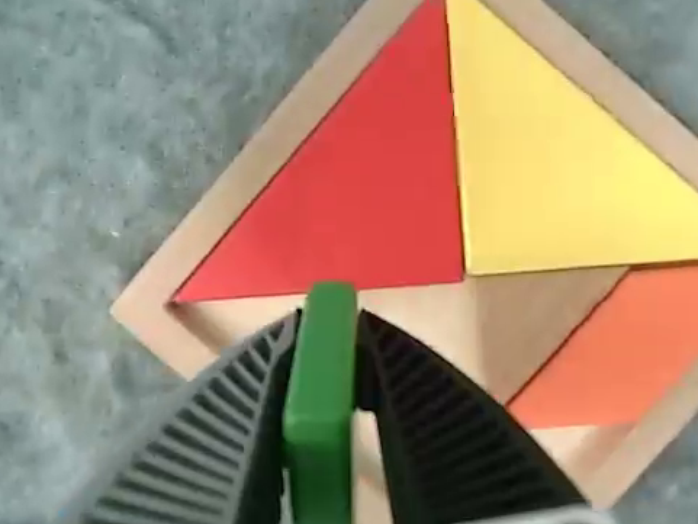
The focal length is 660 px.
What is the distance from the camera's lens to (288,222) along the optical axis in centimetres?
14.7

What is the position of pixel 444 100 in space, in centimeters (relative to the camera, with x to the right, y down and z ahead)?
(2.1, -3.5, 14.3)

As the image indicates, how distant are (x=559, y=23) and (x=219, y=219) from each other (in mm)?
85

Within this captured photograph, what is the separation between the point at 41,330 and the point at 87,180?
0.037m

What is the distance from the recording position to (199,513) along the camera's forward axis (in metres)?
0.081

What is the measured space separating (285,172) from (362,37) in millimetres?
34

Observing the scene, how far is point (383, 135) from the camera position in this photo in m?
0.144

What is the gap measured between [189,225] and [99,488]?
2.89 inches

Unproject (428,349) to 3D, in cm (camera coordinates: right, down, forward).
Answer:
(1.4, 1.5, 11.2)

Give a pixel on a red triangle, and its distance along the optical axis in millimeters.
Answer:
(347, 190), 146 millimeters

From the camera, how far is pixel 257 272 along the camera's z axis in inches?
5.84

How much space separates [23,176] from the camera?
0.513 feet

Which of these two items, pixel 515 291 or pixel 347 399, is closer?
pixel 347 399

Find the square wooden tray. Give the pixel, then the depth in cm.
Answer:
(293, 125), 14.5 cm

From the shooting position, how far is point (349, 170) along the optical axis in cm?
14.5

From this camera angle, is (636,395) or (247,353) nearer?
(247,353)

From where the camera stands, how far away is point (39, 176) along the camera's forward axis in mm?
156

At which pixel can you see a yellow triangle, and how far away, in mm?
[557,176], 143 mm

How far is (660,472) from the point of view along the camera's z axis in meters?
0.157
